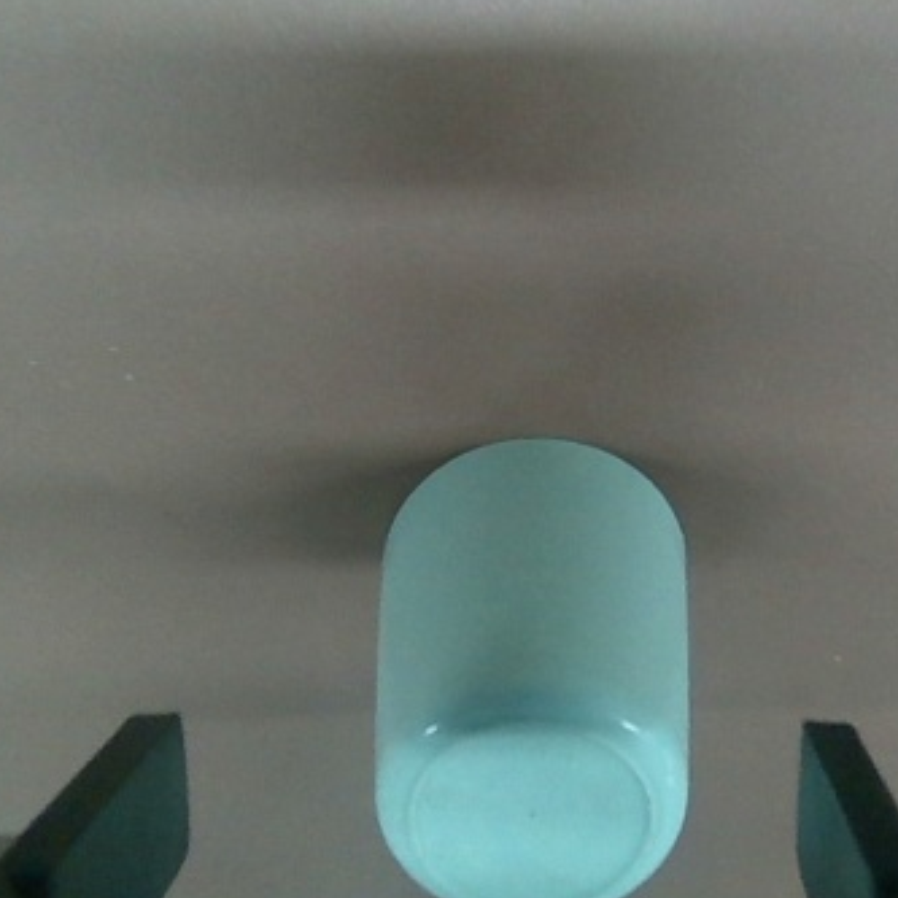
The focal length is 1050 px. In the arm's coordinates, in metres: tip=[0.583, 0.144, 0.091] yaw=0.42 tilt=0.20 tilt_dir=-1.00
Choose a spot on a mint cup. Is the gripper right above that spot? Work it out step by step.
Mint cup: pixel (532, 686)
Going straight down, the gripper lands at: (506, 691)
Error right in the picture ≈ 0.004 m
Error up in the picture ≈ 0.000 m
Picture right, in the arm's axes = (cos(yaw), sin(yaw)) = (cos(0.42), sin(0.42)) = (0.913, 0.408)
Picture up, in the arm's axes = (-sin(yaw), cos(yaw)) = (-0.408, 0.913)
Move = error right · picture right + error up · picture up = 0.004 · (0.913, 0.408) + 0.000 · (-0.408, 0.913) = (0.004, 0.002) m
Target = tip + move = (0.583, 0.144) + (0.004, 0.002) = (0.587, 0.146) m
Length of the move = √(0.004² + 0.002²) = 0.004 m
Lined up (within 0.02 m)? 0.004 < 0.02, so yes
